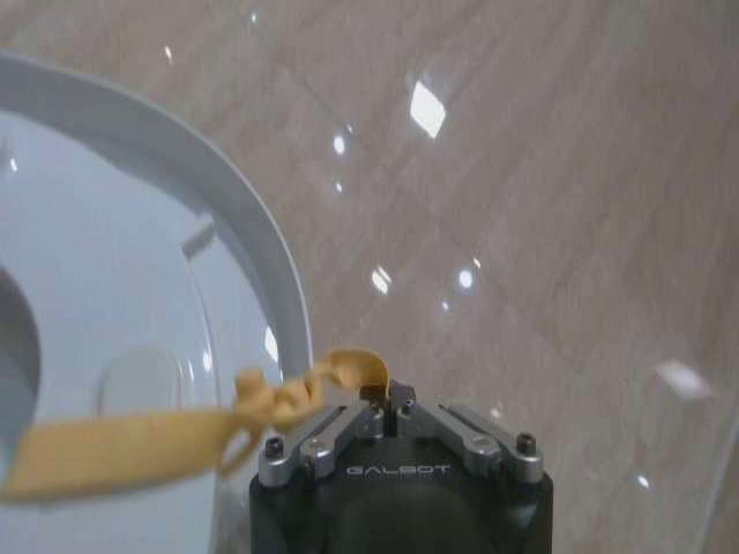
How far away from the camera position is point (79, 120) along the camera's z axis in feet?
0.82
